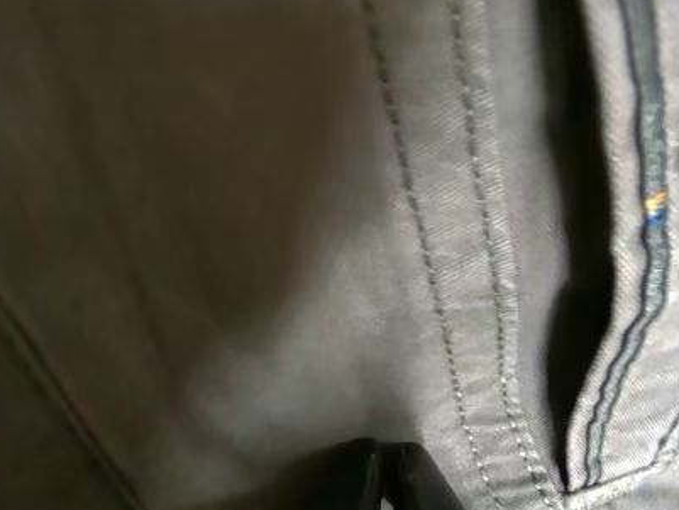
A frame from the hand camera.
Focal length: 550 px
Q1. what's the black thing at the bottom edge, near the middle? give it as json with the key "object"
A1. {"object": "gripper"}

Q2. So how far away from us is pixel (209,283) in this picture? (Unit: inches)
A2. 3.3 inches.

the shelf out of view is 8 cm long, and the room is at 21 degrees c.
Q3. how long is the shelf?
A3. 8 cm

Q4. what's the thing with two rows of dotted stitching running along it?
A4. a fabric seam

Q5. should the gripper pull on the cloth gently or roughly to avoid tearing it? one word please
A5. gently

